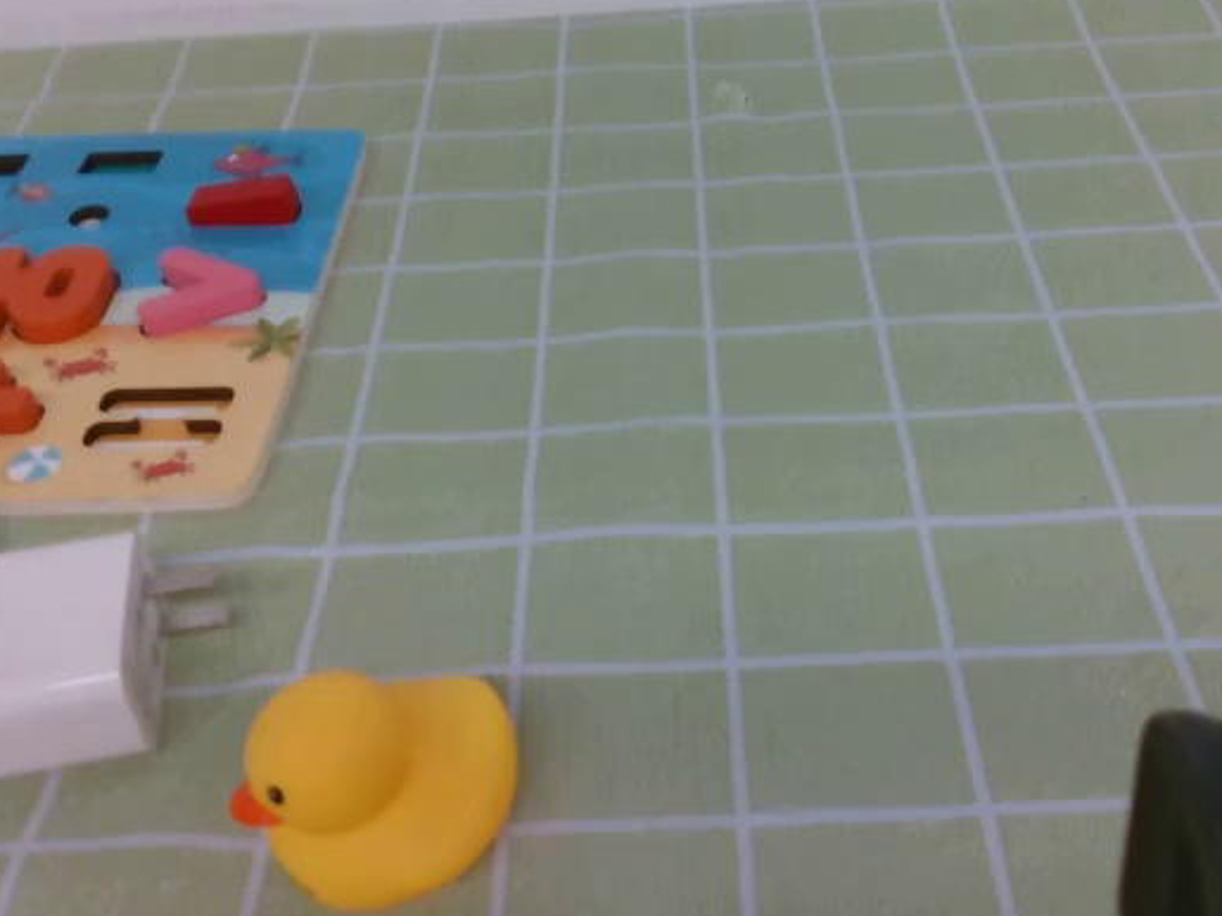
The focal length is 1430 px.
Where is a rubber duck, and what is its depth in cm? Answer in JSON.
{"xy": [380, 789], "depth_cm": 24.3}
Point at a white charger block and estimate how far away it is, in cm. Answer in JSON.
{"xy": [27, 658], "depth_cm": 26.6}
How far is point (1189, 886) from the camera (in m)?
0.09
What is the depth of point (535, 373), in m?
0.35
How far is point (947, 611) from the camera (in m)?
0.29
